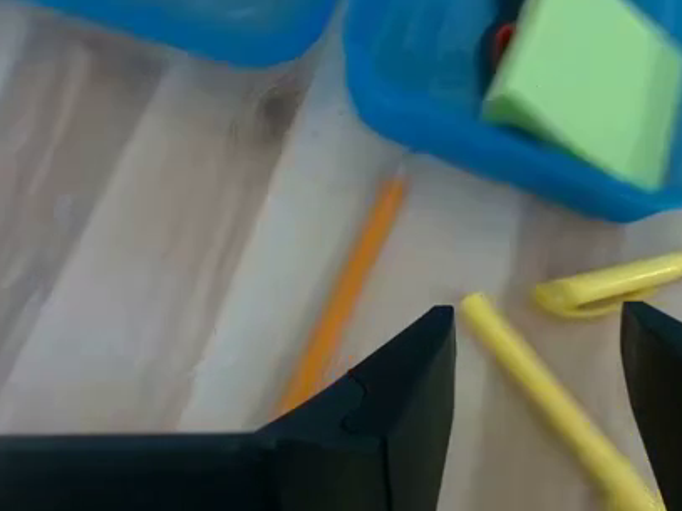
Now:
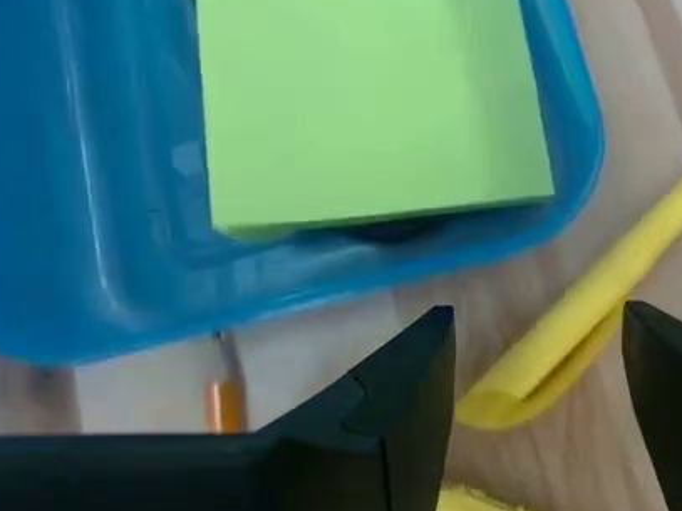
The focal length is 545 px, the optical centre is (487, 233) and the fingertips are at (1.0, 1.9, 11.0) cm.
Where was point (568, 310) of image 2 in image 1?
[618, 274]
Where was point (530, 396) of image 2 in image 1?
[582, 306]
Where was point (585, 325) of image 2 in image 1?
[625, 288]
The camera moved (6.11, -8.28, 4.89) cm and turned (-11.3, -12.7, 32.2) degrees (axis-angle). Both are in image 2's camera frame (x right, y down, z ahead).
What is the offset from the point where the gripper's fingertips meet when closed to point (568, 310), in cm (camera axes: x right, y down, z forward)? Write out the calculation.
Match in image 1: (618, 274)
Lens distortion: small
Without the rotation = (618, 274) rotated by (11.3, 12.7, -32.2) degrees = (724, 50)
Shift in y = 50 - 310 = -260 px
Pixels from centre = 50 - 233 = -183 px
Depth = (focal length × move down - pixels from centre × move ahead) / shift = (545 × (-8.28) - (-183) × 4.89) / (-260) = (-4512.6 - (-894.87)) / (-260) = -3617.73 / (-260) = 13.9 cm
Right of the camera = (x - centre x) × depth / focal length = (568 - 487) × 13.9 / 545 = 2.1 cm
Down from the camera = (y - centre y) × depth / focal length = (310 - 233) × 13.9 / 545 = 2.0 cm
Offset = (right, down, depth) - fingertips = (2.1, 2.0, 13.9) - (1.0, 1.9, 11.0) = (1.1, 0.1, 2.9) cm
Is that point where the fingertips would close? no
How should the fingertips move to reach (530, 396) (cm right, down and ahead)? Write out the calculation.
Match in image 1: (582, 306)
Lens distortion: small
Without the rotation = (582, 306) rotated by (11.3, 12.7, -32.2) degrees = (704, 103)
Shift in y = 103 - 396 = -293 px
Pixels from centre = 103 - 233 = -130 px
Depth = (focal length × move down - pixels from centre × move ahead) / shift = (545 × (-8.28) - (-130) × 4.89) / (-293) = (-4512.6 - (-635.7)) / (-293) = -3876.9 / (-293) = 13.2 cm
Right of the camera = (x - centre x) × depth / focal length = (530 - 487) × 13.2 / 545 = 1.0 cm
Down from the camera = (y - centre y) × depth / focal length = (396 - 233) × 13.2 / 545 = 3.9 cm
Offset = (right, down, depth) - fingertips = (1.0, 3.9, 13.2) - (1.0, 1.9, 11.0) = (0.0, 2.0, 2.2) cm
Is that point where the fingertips would close? no
